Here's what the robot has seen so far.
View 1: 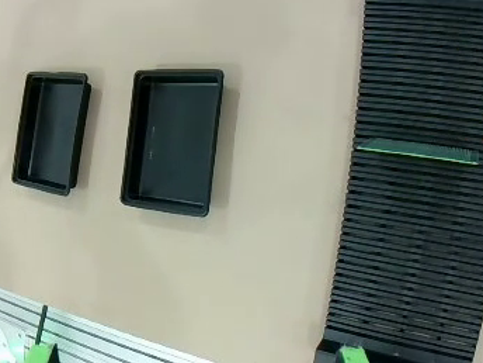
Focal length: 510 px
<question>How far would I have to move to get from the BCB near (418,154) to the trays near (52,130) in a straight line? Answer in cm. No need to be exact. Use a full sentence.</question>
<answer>The segment joining the BCB near (418,154) and the trays near (52,130) has a length of 57cm.</answer>
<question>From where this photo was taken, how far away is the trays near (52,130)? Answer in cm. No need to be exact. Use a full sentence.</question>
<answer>The image puts the trays near (52,130) at a depth of 79cm.</answer>
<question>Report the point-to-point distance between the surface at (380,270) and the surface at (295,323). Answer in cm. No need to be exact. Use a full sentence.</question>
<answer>The distance from the surface at (380,270) to the surface at (295,323) is 13cm.</answer>
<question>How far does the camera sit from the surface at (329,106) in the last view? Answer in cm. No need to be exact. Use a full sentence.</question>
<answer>The image puts the surface at (329,106) in the last view at a depth of 60cm.</answer>
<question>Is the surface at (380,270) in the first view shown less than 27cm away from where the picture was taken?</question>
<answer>no</answer>
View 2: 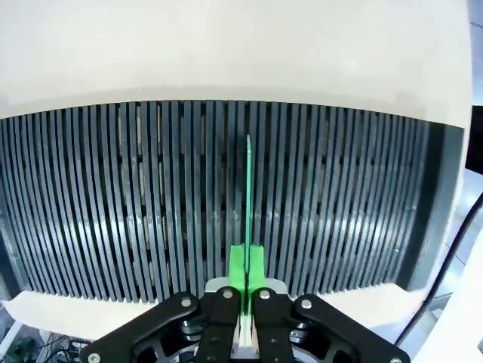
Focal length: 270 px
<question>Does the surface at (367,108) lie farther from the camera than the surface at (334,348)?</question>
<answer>yes</answer>
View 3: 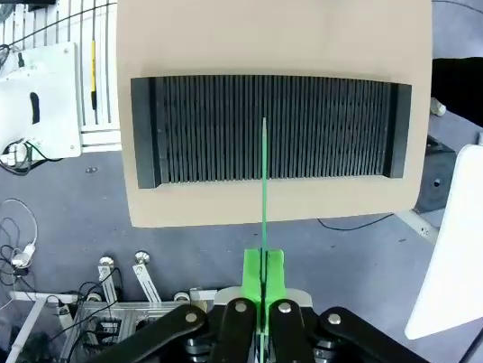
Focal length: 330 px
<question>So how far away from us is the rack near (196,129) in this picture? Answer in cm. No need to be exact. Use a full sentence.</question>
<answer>The rack near (196,129) sits 52cm from the camera.</answer>
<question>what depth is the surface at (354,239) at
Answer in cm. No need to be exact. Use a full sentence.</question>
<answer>The distance from the camera to the surface at (354,239) is 171cm.</answer>
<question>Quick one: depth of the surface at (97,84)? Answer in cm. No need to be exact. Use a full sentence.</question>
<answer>Measured from the camera, the surface at (97,84) is 62cm away.</answer>
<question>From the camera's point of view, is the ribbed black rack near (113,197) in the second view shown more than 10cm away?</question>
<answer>yes</answer>
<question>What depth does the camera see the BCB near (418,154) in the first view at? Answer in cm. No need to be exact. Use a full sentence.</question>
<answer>From where the picture was taken, the BCB near (418,154) in the first view is about 53cm away.</answer>
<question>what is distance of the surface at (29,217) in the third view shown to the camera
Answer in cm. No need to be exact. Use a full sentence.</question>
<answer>Relative to the camera, the surface at (29,217) in the third view shown sits at a depth of 148cm.</answer>
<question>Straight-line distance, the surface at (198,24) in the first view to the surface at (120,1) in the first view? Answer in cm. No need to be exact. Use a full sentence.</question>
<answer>The surface at (198,24) in the first view and the surface at (120,1) in the first view sit about 15cm from each other.</answer>
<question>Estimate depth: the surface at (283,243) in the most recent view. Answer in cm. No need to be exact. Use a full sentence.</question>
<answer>The surface at (283,243) in the most recent view lies at roughly 167cm from the camera.</answer>
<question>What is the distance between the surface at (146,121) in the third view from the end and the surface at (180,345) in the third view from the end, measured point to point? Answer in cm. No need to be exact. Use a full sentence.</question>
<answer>The vector from the surface at (146,121) in the third view from the end to the surface at (180,345) in the third view from the end has a length of 32cm.</answer>
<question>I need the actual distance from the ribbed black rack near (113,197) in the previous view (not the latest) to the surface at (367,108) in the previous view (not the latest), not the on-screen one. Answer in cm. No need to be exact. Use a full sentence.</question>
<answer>The estimated distance from the surface at (367,108) in the previous view (not the latest) to the ribbed black rack near (113,197) in the previous view (not the latest) is 23cm.</answer>
